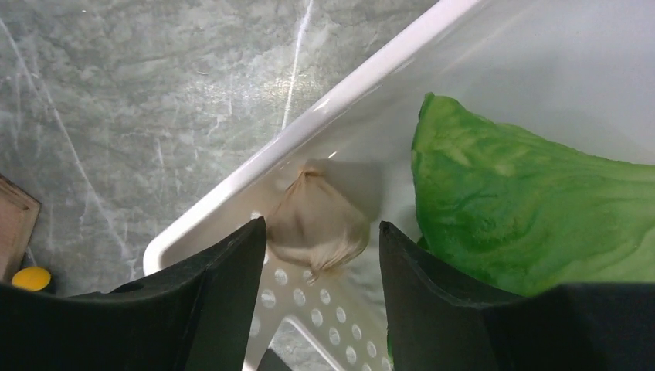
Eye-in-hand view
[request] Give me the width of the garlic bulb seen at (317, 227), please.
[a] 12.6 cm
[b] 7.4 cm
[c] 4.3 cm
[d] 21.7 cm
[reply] c
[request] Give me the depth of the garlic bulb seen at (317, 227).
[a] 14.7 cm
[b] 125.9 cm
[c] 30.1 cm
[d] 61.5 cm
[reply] a
